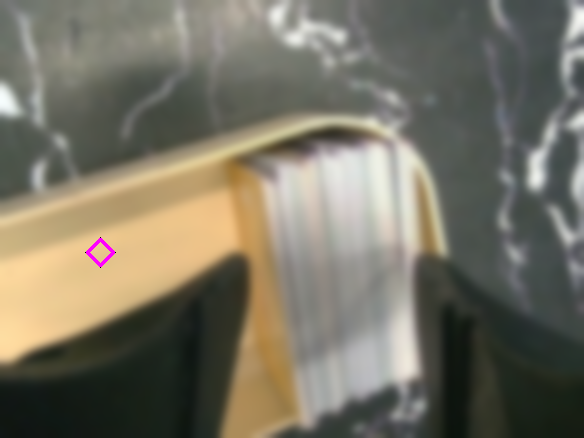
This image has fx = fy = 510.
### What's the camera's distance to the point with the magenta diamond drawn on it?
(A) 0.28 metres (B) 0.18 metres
B

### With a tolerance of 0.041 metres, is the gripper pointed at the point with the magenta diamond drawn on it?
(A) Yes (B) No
B

